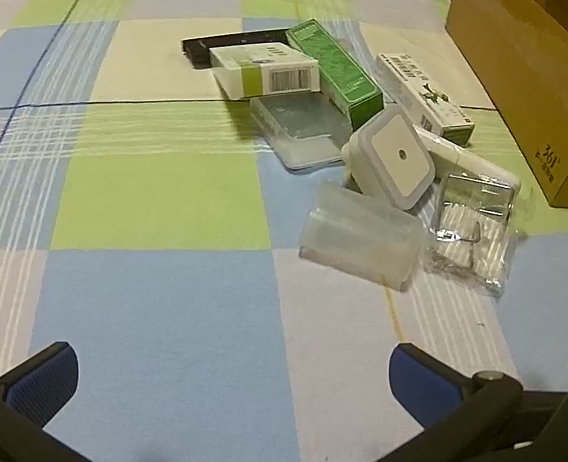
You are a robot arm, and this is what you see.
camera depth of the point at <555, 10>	0.549 metres.
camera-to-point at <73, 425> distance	0.218 metres.
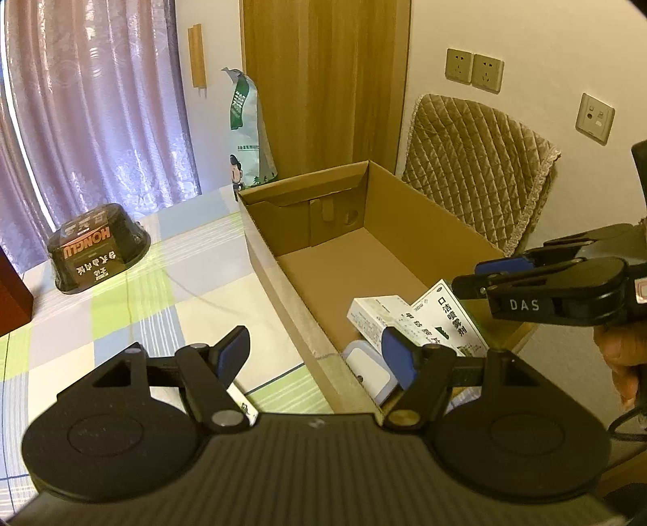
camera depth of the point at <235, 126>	0.466 metres.
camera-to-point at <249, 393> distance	0.307 metres.
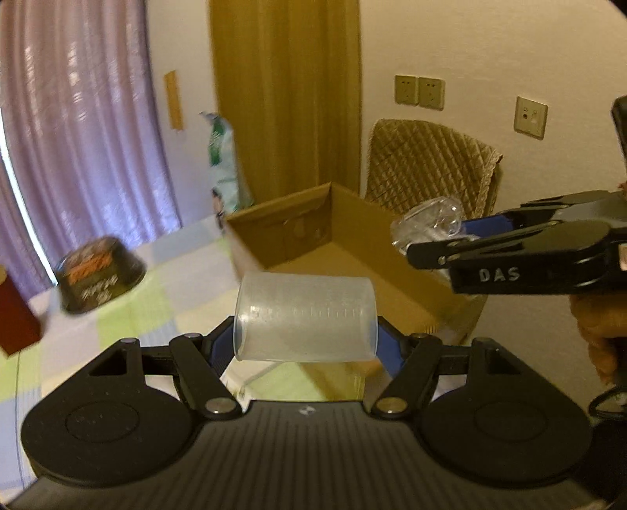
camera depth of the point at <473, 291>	0.126 metres.
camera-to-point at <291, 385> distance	0.342 metres.
